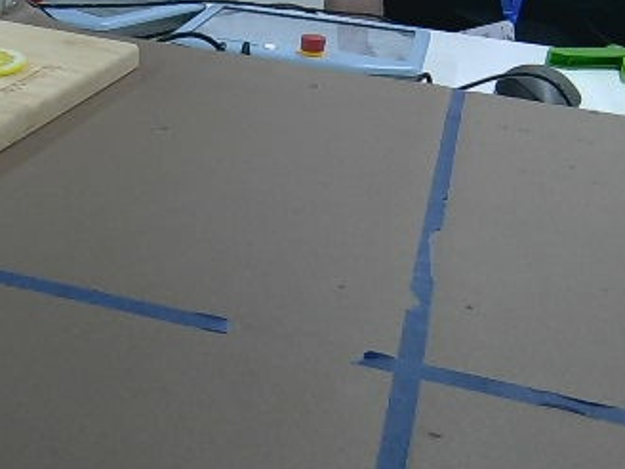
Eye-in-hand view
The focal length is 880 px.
The range from the camera to the point at (16, 183) is 440 mm.
The point at (467, 460) is at a depth of 297 mm.
The point at (566, 271) lies at roughly 437 mm from the camera.
Measured from the camera, the point at (317, 374) is 328 mm away.
Looking through the camera, the point at (500, 20) is about 1464 mm away.
Of the point at (262, 424) and the point at (580, 317), the one in front from the camera's view is the point at (262, 424).
The straight-line distance between the point at (317, 374) and the point at (467, 460) is 63 mm.
